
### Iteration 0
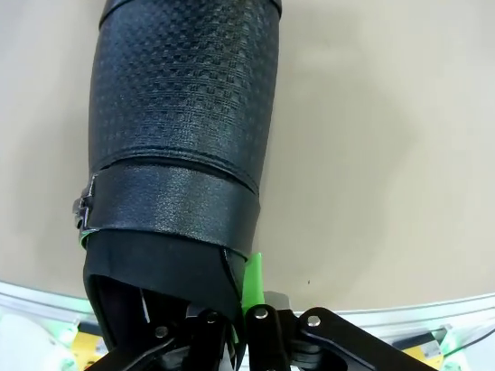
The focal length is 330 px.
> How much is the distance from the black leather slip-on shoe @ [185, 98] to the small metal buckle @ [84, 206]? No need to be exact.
2in
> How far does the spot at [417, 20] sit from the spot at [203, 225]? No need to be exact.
6in
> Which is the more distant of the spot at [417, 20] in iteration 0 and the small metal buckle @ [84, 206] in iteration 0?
The spot at [417, 20] in iteration 0

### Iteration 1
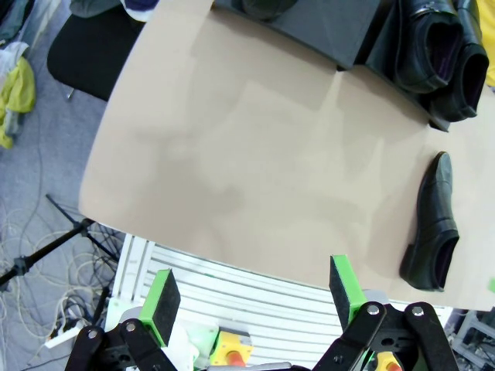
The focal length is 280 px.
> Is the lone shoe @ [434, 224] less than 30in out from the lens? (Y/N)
Y
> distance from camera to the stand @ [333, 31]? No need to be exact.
13in
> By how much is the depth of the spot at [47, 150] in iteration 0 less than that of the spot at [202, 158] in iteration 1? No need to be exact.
8in

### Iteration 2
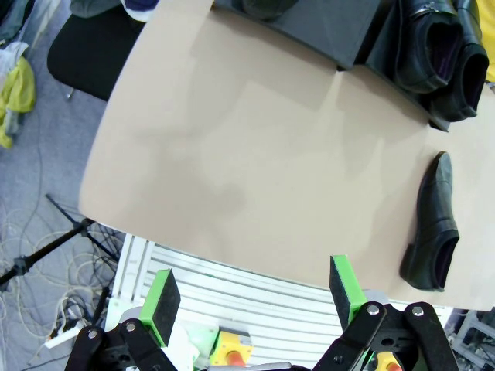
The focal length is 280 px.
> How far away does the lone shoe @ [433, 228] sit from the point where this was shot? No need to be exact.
17in
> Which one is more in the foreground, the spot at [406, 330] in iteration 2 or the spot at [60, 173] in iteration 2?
The spot at [406, 330] in iteration 2
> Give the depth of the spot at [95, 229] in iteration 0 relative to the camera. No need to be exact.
4in
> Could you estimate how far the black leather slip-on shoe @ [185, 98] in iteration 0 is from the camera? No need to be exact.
4in
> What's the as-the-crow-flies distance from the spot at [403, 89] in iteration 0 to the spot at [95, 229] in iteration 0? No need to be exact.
7in
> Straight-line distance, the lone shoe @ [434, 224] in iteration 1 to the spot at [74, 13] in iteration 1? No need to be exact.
47in
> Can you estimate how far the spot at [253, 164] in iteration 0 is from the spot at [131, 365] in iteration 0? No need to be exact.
3in
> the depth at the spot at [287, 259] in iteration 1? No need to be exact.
17in
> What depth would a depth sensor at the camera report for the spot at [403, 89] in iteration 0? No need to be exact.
7in
